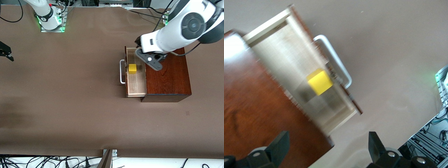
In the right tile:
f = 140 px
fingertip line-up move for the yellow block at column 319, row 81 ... 37 millimeters to the left, then 55 millimeters up
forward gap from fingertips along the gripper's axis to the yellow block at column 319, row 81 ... 198 millimeters
